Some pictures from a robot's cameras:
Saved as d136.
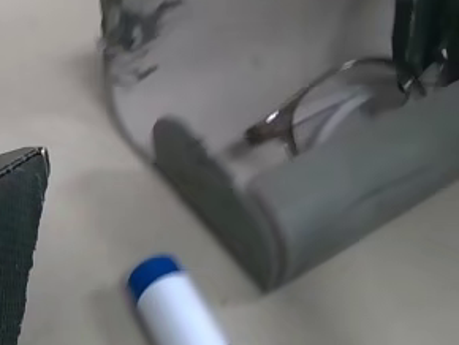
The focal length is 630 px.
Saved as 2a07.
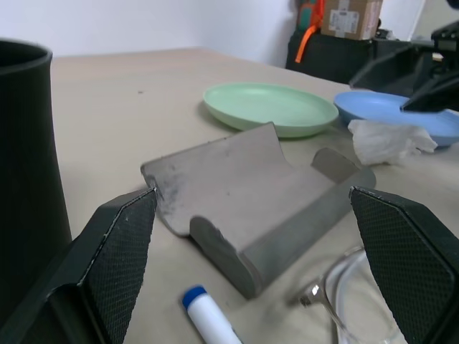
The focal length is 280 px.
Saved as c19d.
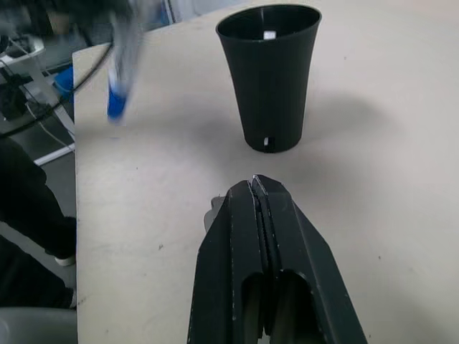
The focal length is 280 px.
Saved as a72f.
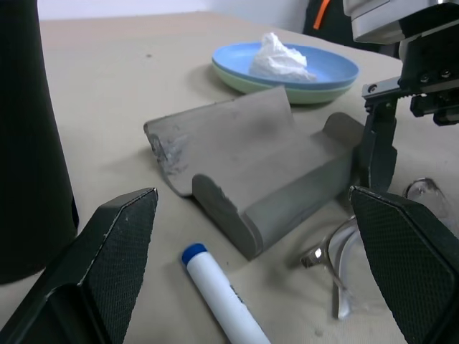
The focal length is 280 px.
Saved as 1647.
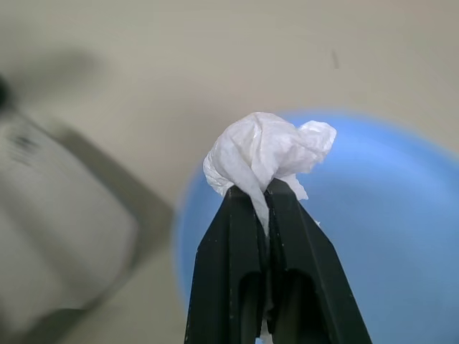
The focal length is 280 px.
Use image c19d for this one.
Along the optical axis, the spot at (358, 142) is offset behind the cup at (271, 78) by 0.040 m.
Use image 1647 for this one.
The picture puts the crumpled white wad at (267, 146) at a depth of 0.087 m.
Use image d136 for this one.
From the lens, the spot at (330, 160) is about 0.161 m away.
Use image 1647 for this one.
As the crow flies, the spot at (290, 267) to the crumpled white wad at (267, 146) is 0.039 m.
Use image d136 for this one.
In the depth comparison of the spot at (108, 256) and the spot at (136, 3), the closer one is the spot at (108, 256).
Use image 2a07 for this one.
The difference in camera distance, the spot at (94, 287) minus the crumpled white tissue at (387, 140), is -0.235 m.
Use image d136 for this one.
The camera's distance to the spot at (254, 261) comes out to 0.161 m.
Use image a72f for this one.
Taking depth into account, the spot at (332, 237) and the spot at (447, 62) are 0.108 m apart.
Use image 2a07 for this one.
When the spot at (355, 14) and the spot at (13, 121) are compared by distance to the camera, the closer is the spot at (13, 121).
